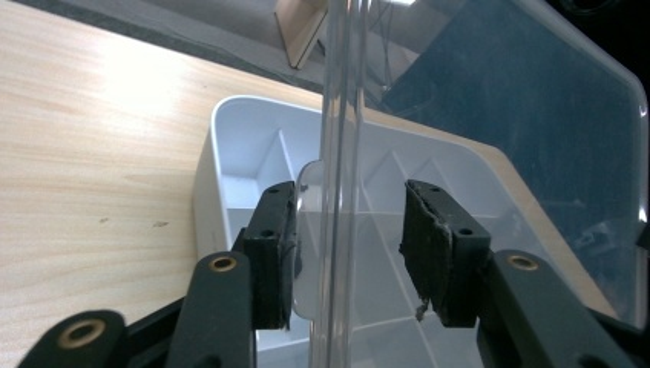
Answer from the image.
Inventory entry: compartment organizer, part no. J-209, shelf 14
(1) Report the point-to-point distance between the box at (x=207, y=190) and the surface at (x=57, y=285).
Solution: I'd say 9.3 centimetres.
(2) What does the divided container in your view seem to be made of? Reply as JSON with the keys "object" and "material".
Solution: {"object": "divided container", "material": "plastic"}
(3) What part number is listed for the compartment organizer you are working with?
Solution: Part no. J-209
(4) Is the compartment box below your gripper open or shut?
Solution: The box is open, with its lid raised.
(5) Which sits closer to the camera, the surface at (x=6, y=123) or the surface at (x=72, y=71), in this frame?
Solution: The surface at (x=6, y=123) is closer.
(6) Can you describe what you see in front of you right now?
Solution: I'm looking down past my two black gripper fingers at a pale plastic box divided into compartments. It sits on a light wood-look surface, and a clear plastic panel or lid rises in front of me. Beyond the surface there is a grey area with a wooden object in the background.
